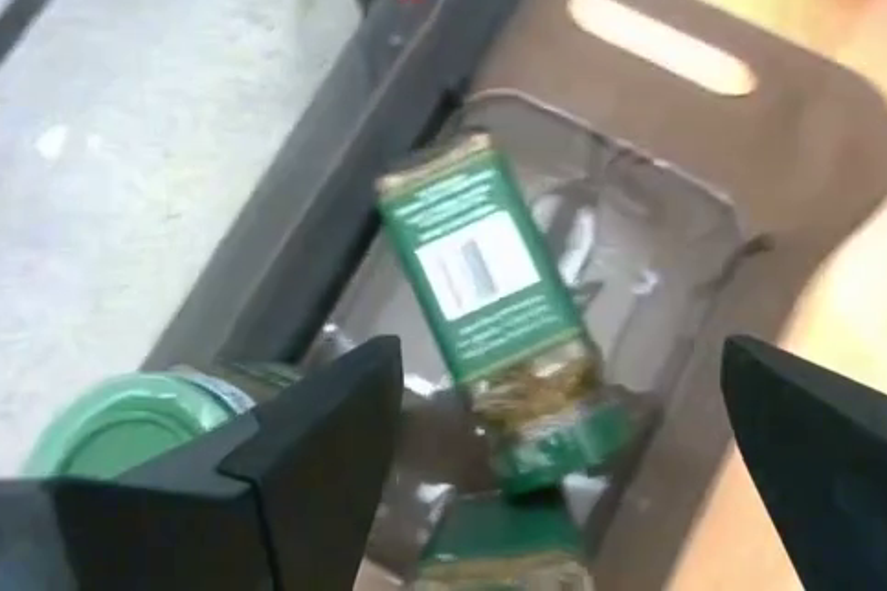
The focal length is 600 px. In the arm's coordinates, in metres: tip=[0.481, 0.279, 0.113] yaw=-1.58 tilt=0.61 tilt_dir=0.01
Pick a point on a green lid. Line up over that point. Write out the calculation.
Green lid: pixel (123, 435)
Going straight down, the gripper lands at: (545, 390)
Offset right in the image ≈ -0.078 m
Offset up in the image ≈ -0.012 m
Image right, in the arm's axes = (cos(yaw), sin(yaw)) = (cos(-1.58), sin(-1.58)) = (-0.009, -1.000)
Image up, in the arm's axes = (-sin(yaw), cos(yaw)) = (1.000, -0.009)
Move = offset right * image right + offset up * image up = -0.078 * (-0.009, -1.000) + (-0.012) * (1.000, -0.009) = (-0.011, 0.078) m
Goal = tip + move = (0.481, 0.279) + (-0.011, 0.078) = (0.470, 0.357) m
Distance to move = sqrt((-0.011)^2 + 0.078^2) = 0.079 m
Already lined up (within 0.02 m)? 0.079 >= 0.02, so no
